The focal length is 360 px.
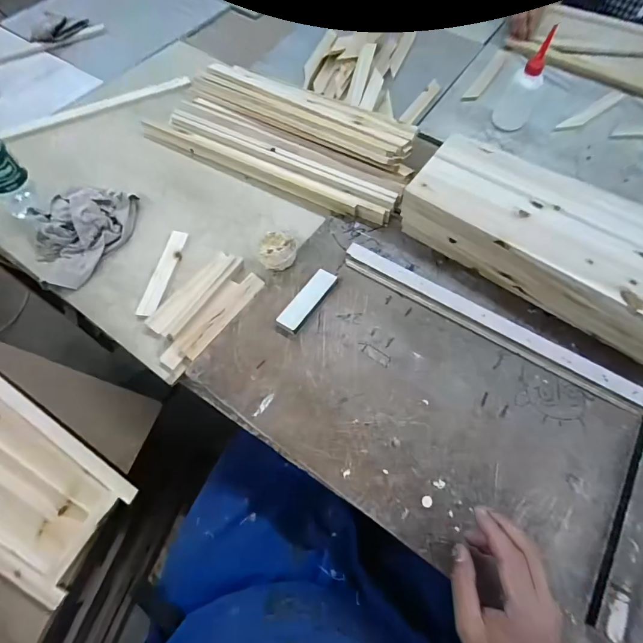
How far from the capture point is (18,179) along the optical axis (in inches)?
21.51

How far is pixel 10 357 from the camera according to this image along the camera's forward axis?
0.790m

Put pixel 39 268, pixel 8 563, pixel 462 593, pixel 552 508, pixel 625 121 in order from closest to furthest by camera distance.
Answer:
1. pixel 462 593
2. pixel 552 508
3. pixel 39 268
4. pixel 8 563
5. pixel 625 121

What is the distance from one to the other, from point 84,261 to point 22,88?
51.8cm

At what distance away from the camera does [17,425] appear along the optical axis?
727 millimetres

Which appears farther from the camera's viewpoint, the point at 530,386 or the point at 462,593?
the point at 530,386

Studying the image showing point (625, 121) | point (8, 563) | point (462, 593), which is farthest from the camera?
point (625, 121)

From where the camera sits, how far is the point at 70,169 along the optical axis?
2.069ft

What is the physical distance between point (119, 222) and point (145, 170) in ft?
0.469

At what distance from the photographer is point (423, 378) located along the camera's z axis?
0.490 metres

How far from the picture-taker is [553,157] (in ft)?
2.327

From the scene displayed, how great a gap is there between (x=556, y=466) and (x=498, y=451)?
7.1cm

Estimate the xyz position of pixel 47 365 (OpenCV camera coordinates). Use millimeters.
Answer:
(-603, 96, 797)

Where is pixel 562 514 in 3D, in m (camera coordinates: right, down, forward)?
(0.280, 0.225, 0.420)

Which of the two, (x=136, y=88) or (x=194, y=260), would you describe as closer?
(x=194, y=260)

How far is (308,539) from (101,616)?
0.642 meters

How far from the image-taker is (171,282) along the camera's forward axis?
21.83 inches

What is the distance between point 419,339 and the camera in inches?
20.40

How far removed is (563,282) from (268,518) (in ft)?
1.724

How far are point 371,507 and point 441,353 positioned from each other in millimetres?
222

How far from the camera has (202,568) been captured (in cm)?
47.7

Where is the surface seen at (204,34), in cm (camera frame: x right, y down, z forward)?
(-27.5, -67.4, 84.9)

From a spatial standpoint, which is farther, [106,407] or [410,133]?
[106,407]
